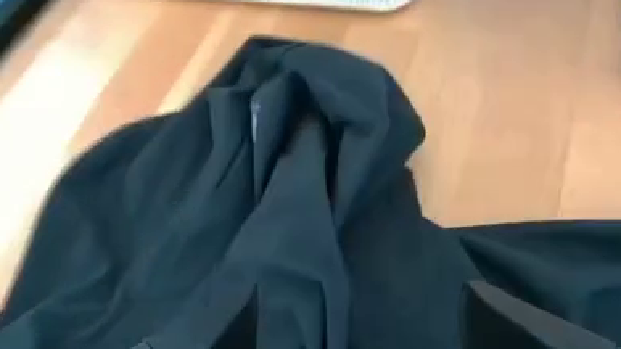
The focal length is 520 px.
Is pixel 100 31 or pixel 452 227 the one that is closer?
pixel 452 227

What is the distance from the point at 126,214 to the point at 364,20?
194 mm

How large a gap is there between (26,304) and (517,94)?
27.2 centimetres

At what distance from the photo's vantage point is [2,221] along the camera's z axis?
0.288 metres

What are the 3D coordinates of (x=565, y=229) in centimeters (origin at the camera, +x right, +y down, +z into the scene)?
(11.2, 2.4, 23.0)

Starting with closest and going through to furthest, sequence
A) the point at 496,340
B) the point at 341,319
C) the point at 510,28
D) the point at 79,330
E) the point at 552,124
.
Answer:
the point at 496,340 < the point at 341,319 < the point at 79,330 < the point at 552,124 < the point at 510,28

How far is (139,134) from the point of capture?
0.296 meters

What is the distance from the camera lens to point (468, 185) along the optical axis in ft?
0.858

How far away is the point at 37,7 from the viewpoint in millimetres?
400

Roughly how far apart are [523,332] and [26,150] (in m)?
0.320

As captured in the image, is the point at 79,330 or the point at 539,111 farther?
the point at 539,111

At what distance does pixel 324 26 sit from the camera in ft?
1.137

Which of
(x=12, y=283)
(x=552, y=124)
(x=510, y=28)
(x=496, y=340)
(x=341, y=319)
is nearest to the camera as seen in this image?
(x=496, y=340)

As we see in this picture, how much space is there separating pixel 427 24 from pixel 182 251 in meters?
0.209

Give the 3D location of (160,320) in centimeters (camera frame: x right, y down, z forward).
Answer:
(-6.3, 6.1, 21.0)

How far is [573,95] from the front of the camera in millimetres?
285

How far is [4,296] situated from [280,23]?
23.4cm

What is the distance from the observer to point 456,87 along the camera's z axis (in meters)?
0.300

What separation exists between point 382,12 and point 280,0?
68 mm

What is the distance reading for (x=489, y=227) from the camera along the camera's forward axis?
0.789ft

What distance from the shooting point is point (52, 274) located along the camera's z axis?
242 mm

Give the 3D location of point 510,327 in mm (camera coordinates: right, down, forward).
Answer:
(31, 24, 80)

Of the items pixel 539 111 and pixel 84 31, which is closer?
pixel 539 111
